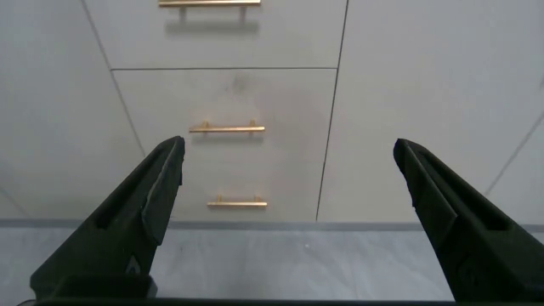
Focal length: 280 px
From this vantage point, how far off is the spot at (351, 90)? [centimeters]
57.5 cm
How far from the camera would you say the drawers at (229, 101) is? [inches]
22.8 in
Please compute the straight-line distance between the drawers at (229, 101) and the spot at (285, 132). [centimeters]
14.2 cm
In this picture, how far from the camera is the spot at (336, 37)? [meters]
0.500 m
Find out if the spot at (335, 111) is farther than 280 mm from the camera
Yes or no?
Yes
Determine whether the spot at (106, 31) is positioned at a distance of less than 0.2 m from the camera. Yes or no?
No
